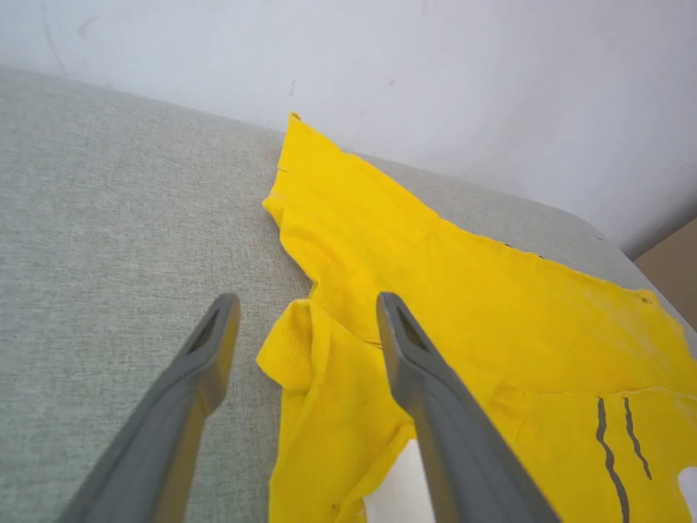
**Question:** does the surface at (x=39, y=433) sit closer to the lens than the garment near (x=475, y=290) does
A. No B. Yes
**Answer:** B

